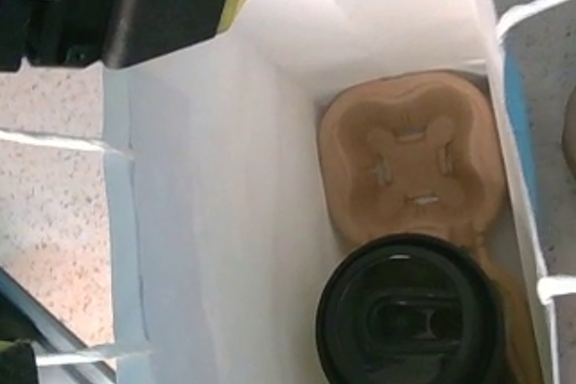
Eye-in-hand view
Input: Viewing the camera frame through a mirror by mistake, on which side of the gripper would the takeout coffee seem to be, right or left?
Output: Left
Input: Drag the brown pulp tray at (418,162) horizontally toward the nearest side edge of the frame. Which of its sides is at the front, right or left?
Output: Right
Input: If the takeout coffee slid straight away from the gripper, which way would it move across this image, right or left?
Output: Right
